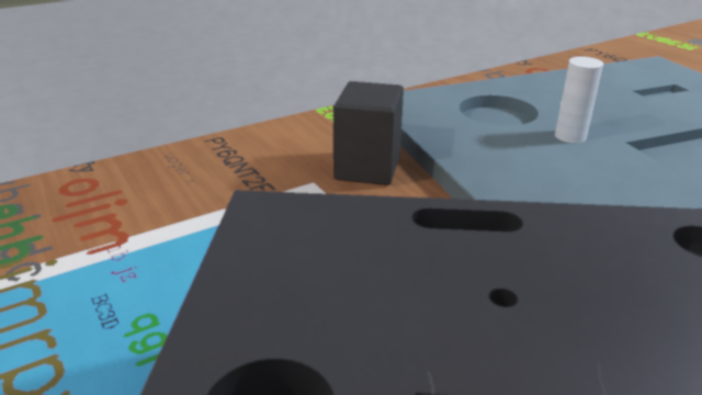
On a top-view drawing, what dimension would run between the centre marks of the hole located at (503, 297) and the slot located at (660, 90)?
Approx. 25 cm
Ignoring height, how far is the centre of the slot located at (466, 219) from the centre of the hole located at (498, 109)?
Approx. 16 cm
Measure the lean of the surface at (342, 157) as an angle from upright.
Approx. 0°
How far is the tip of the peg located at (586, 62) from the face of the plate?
Approx. 3 cm
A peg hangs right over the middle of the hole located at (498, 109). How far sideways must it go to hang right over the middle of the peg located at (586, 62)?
Approx. 4 cm
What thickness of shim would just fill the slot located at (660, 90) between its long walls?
Approx. 1 cm
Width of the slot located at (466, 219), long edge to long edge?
Approx. 1 cm
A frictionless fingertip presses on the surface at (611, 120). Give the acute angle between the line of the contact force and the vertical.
Approx. 0°
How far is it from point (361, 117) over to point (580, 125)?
Approx. 10 cm
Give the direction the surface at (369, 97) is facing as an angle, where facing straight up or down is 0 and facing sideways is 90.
Approx. 0°
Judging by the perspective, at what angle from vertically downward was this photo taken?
Approx. 59°
